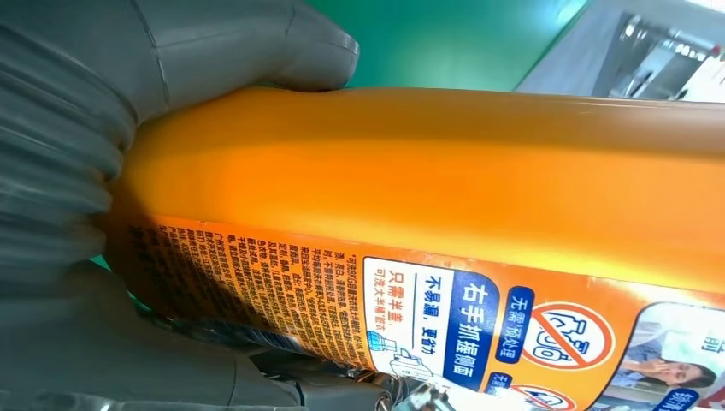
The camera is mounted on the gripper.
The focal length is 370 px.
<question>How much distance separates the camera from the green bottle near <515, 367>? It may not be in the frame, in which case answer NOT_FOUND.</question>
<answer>NOT_FOUND</answer>
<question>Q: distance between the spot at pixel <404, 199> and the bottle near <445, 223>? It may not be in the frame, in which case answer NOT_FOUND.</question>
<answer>0.9 cm</answer>
